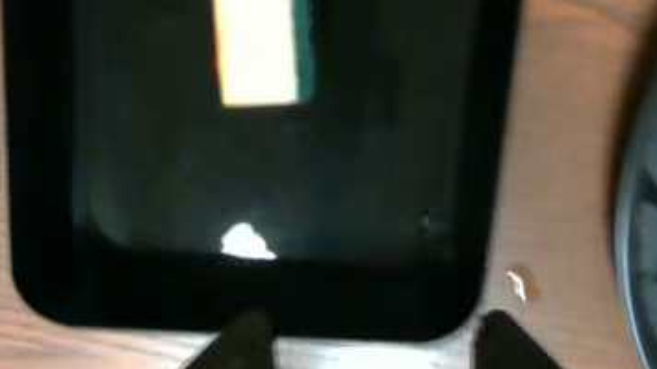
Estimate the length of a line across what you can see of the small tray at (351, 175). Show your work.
Physical size ≈ 18.9 cm
Edges: (6, 66), (509, 66)
Size in pixels = 509 − 6 = 503 px
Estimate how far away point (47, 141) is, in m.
0.243
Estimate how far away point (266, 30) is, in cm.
20.6
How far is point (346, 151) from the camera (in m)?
0.270
